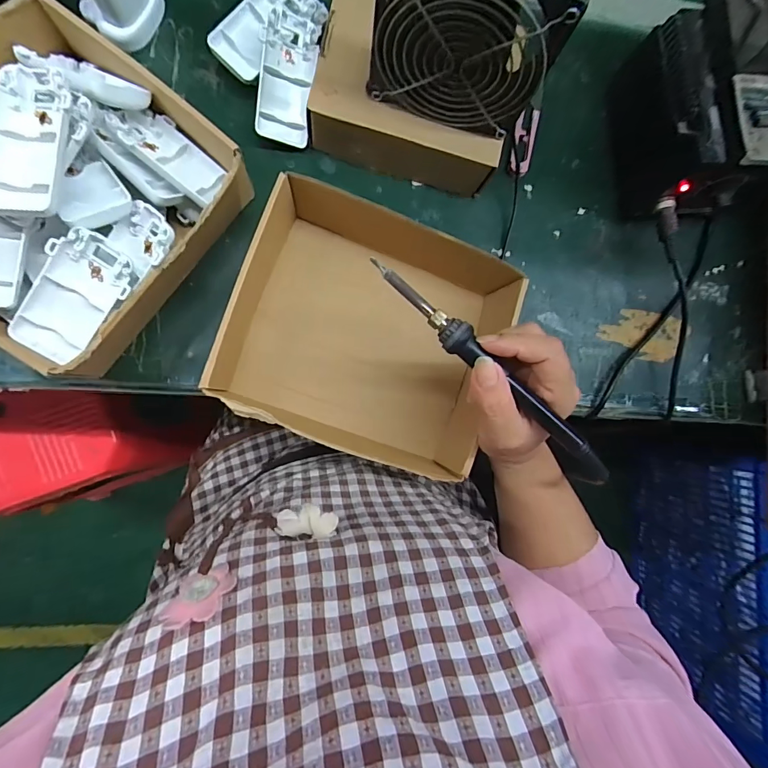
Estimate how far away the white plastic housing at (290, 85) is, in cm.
35.5
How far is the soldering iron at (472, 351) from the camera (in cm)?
27.6
